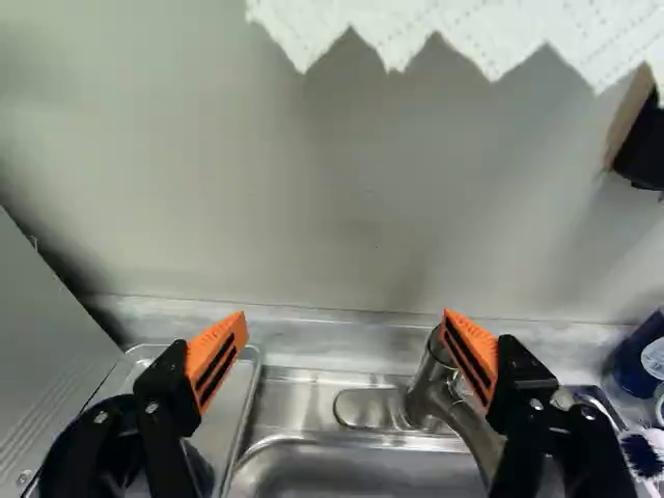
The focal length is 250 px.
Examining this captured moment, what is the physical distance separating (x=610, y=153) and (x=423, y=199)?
0.19 m

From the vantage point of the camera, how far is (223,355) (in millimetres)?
147

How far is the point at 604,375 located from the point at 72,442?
63.8 cm

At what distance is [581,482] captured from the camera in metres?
0.08

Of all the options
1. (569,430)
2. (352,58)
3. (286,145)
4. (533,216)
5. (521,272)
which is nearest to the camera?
(569,430)

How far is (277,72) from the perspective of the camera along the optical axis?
0.715 ft

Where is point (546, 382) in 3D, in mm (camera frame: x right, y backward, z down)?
(87, -103, 53)

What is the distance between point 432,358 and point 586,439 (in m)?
0.19

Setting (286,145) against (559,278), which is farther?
(559,278)

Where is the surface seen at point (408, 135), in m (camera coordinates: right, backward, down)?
(0.066, -0.243, -0.121)

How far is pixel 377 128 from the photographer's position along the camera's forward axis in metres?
0.24

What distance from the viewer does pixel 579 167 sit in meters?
0.25

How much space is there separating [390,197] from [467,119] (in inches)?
4.01

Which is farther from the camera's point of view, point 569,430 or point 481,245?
point 481,245

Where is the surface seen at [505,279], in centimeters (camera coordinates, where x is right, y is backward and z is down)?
(23.1, -34.6, 3.1)

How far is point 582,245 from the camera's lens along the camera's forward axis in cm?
30.5

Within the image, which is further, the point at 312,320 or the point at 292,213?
the point at 312,320

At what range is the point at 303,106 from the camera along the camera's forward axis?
0.23 m

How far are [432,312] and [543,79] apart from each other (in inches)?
12.16

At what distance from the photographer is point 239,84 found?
22.6 centimetres

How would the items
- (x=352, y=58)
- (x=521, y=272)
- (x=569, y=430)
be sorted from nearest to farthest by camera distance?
(x=569, y=430) → (x=352, y=58) → (x=521, y=272)

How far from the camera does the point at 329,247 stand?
33.1cm

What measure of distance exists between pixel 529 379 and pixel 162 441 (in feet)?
0.49
